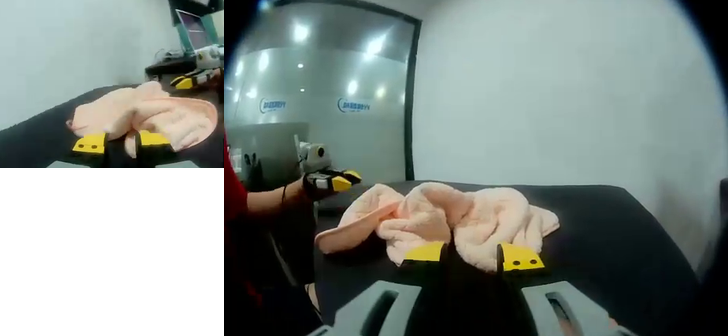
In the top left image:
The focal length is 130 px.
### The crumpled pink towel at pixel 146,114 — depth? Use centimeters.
About 19.5 cm.

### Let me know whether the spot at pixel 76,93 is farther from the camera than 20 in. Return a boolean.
True

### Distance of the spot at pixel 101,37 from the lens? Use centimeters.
About 84.7 cm.

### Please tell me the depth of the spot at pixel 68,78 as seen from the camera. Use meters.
About 0.697 m.

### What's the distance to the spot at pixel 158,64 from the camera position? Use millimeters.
About 1268 mm.

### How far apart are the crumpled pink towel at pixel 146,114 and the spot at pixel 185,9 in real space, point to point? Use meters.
About 0.776 m.

